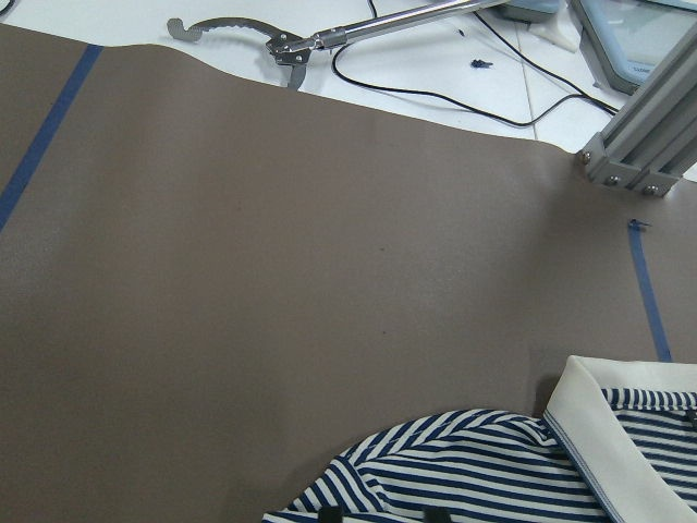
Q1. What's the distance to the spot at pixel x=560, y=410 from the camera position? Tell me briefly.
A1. Somewhere near 277 millimetres.

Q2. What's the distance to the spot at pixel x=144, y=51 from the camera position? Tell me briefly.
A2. Somewhere near 357 millimetres.

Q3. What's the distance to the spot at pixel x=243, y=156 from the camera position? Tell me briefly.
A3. Somewhere near 329 millimetres.

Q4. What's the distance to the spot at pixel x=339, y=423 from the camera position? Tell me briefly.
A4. Somewhere near 253 millimetres.

